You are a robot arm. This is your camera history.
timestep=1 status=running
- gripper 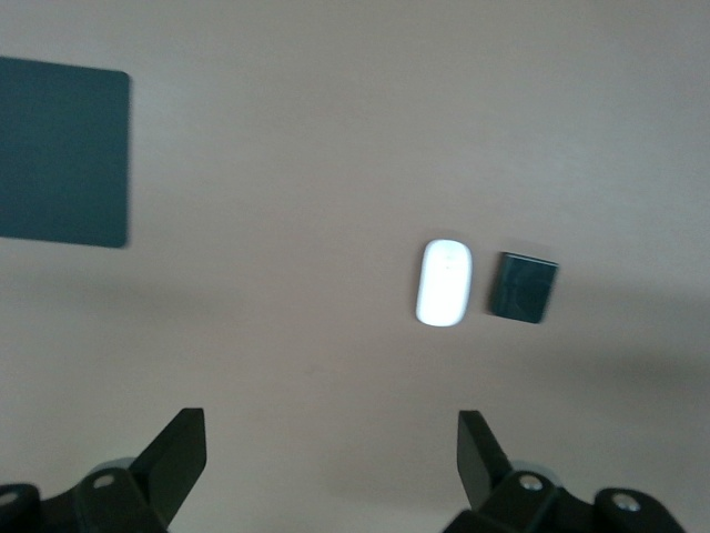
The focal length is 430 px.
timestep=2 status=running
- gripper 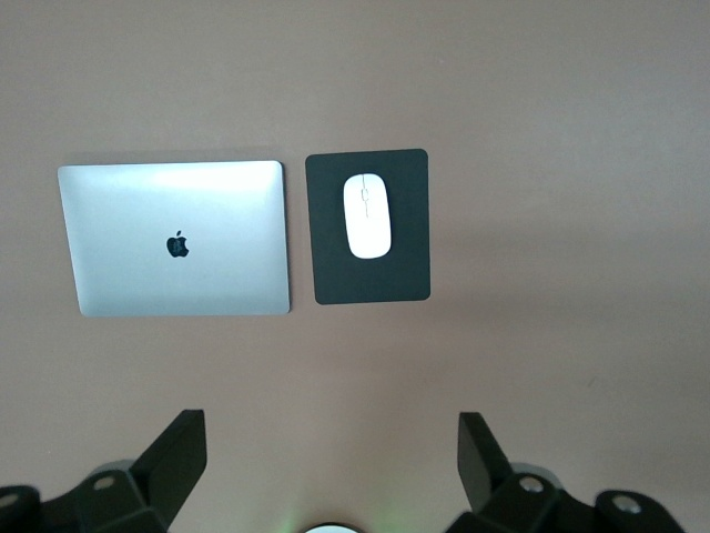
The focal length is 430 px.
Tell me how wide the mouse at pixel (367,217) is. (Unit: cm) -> That'd be about 5.7 centimeters.
